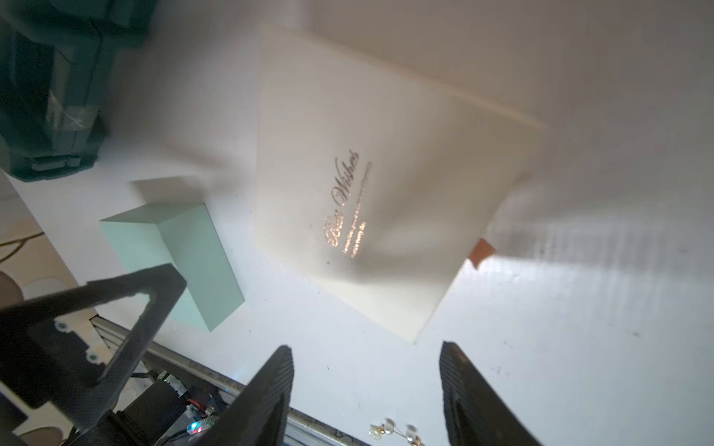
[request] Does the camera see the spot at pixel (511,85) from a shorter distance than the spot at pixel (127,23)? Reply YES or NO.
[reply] YES
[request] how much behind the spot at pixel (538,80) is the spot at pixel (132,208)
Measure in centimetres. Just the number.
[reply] 14.2
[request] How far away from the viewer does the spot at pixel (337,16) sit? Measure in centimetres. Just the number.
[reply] 9.7
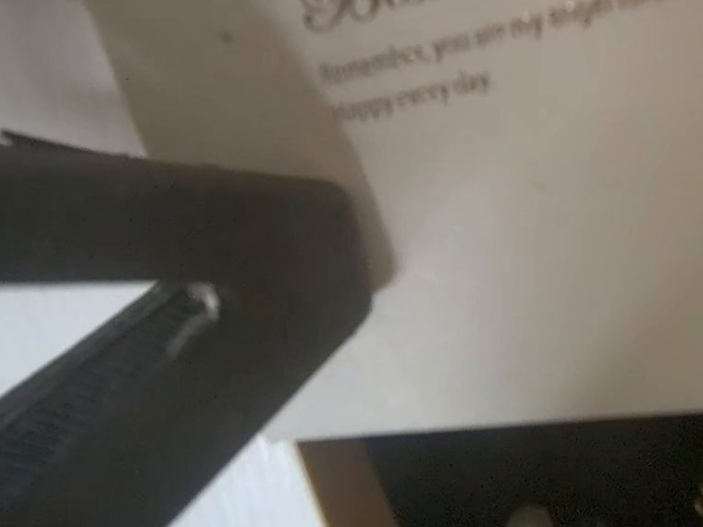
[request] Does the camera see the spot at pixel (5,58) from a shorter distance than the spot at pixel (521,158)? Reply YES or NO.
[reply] NO
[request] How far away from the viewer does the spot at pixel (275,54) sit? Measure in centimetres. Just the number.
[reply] 7.0
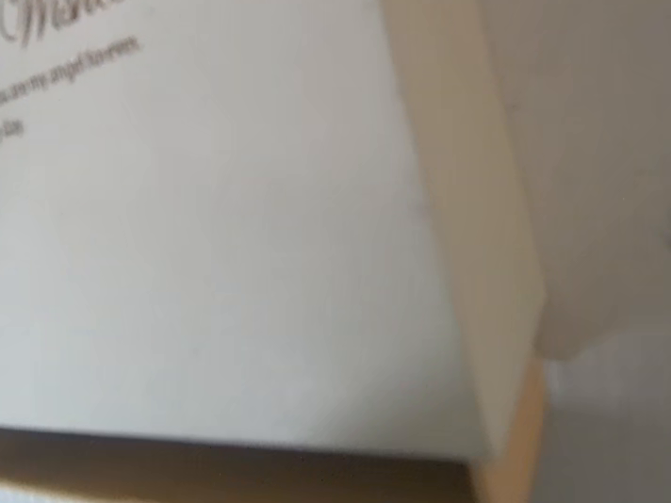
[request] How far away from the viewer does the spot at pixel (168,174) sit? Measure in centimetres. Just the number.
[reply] 6.4
